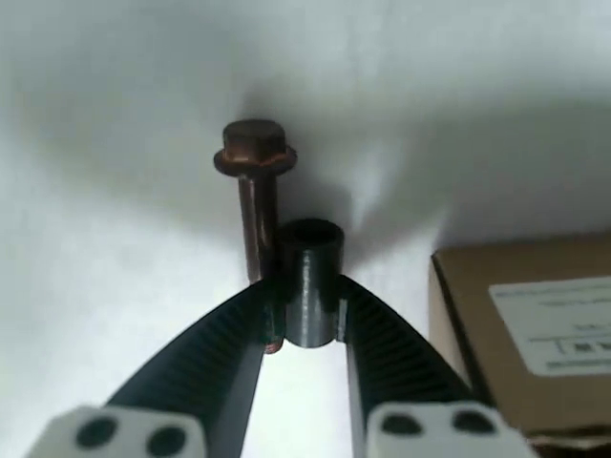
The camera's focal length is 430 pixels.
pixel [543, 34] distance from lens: 0.097 m.
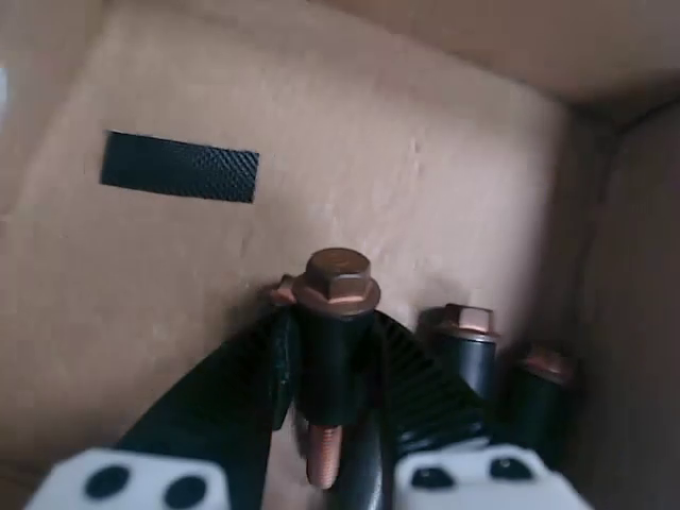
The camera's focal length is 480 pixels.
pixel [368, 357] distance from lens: 0.130 m.
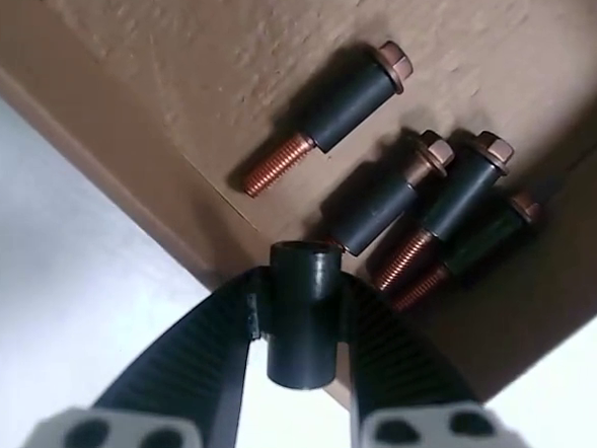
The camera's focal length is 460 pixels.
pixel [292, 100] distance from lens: 0.166 m.
